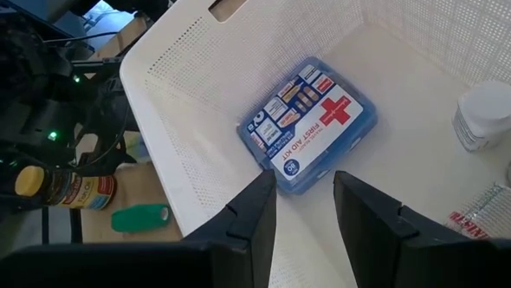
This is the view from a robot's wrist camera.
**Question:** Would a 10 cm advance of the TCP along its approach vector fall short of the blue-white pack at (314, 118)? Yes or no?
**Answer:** Yes.

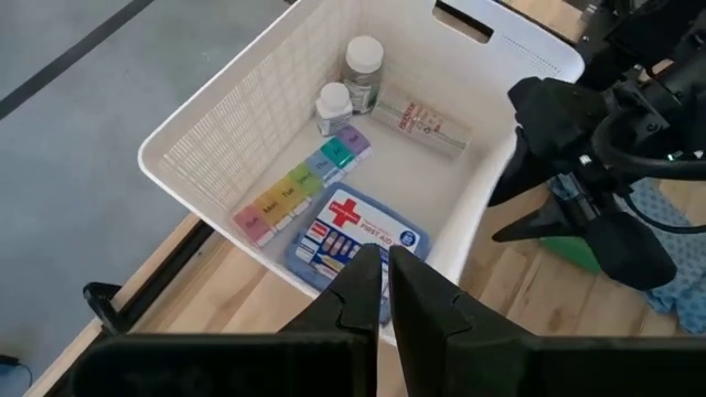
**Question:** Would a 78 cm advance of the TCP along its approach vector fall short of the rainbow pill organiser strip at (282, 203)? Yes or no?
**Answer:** No.

